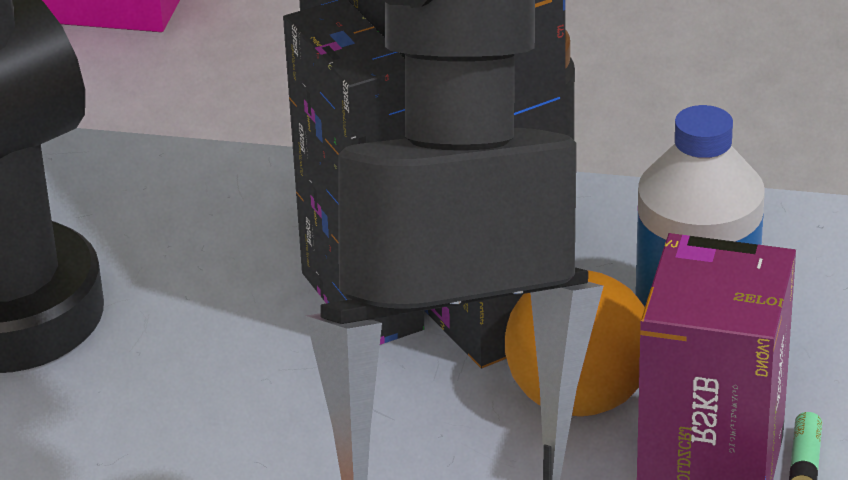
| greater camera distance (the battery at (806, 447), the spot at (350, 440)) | the battery at (806, 447) |
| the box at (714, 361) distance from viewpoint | 1.22 m |
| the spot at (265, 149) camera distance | 1.56 m |
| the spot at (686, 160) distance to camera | 1.33 m |
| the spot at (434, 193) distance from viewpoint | 1.05 m |
